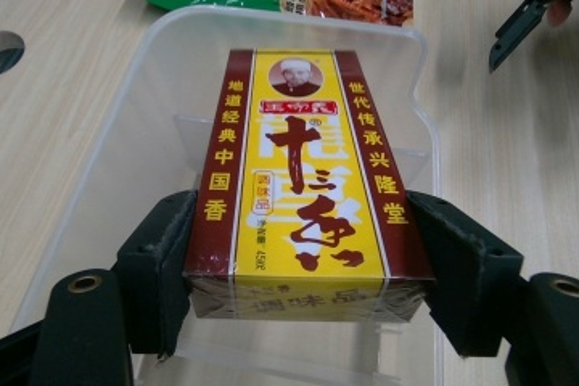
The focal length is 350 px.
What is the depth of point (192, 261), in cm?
7.8
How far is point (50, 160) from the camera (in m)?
0.236
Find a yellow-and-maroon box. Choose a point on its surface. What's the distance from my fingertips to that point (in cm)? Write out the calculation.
Where the fingertips would meet: at (300, 216), depth ~ 11.4 cm
Yellow-and-maroon box: at (306, 251), depth ~ 8.0 cm
Forward = object depth - fingertip depth = 8.0 - 11.4 = -3.4 cm
Right of the fingertips ~ -0.1 cm
Down from the fingertips ~ 0.6 cm
Total distance = sqrt(forward**2 + right**2 + down**2) = sqrt((-3.4)**2 + (-0.1)**2 + 0.6**2) = 3.5 cm
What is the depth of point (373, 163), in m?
0.098
